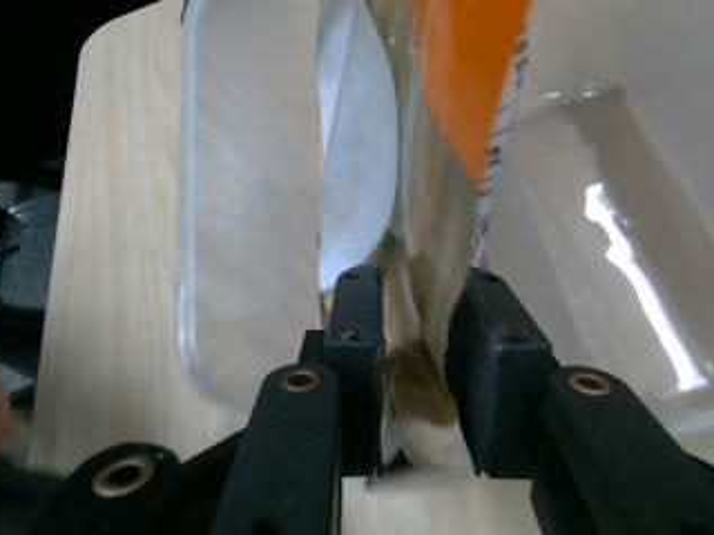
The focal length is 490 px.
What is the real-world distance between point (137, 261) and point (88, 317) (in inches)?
1.25

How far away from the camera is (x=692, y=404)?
141mm

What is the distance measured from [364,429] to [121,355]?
16.4 cm

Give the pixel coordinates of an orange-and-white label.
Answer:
(471, 76)

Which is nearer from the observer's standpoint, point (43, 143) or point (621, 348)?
point (621, 348)

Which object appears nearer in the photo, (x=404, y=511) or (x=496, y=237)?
(x=404, y=511)

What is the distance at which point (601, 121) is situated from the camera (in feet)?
0.625

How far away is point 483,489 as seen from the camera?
0.480 ft

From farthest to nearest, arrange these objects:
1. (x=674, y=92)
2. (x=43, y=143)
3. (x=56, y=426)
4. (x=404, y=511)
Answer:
(x=43, y=143) > (x=56, y=426) > (x=674, y=92) > (x=404, y=511)

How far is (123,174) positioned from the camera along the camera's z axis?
25.1cm

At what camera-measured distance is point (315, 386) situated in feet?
0.220

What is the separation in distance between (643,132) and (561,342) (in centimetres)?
9.2

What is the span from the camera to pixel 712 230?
0.161 m

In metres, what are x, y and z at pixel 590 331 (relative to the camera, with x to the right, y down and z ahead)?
(0.077, 0.021, 0.158)

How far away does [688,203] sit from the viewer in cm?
16.7

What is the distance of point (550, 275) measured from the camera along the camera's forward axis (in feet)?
0.556

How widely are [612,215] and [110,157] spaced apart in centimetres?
24.3

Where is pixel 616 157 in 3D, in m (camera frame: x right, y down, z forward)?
(0.099, -0.042, 0.182)
